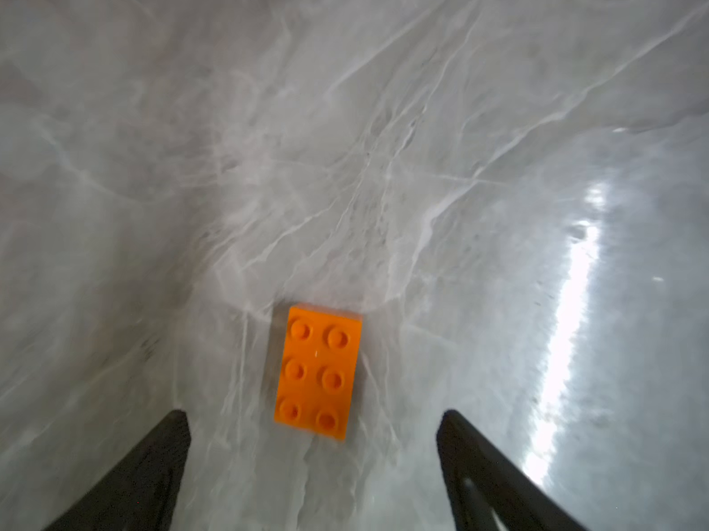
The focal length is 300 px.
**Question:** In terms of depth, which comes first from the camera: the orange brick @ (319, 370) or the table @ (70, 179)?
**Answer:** the orange brick

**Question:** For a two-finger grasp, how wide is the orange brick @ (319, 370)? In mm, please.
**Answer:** 32mm

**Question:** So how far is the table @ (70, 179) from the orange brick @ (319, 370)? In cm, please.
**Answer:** 18.1cm

